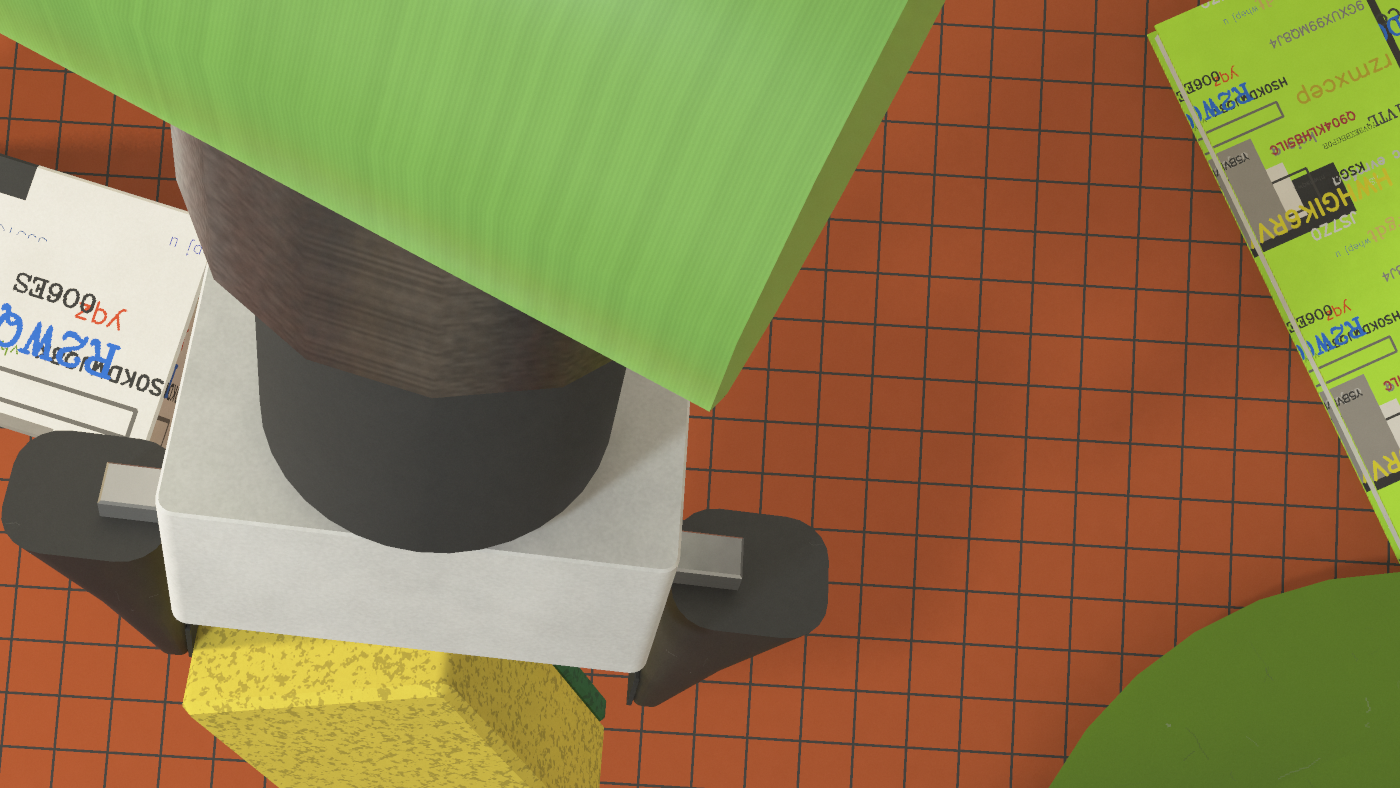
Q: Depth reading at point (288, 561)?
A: Roughly 342 mm.
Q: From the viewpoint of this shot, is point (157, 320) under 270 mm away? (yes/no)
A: No.
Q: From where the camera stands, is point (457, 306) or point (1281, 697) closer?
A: Point (457, 306).
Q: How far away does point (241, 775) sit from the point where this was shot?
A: Roughly 604 mm.
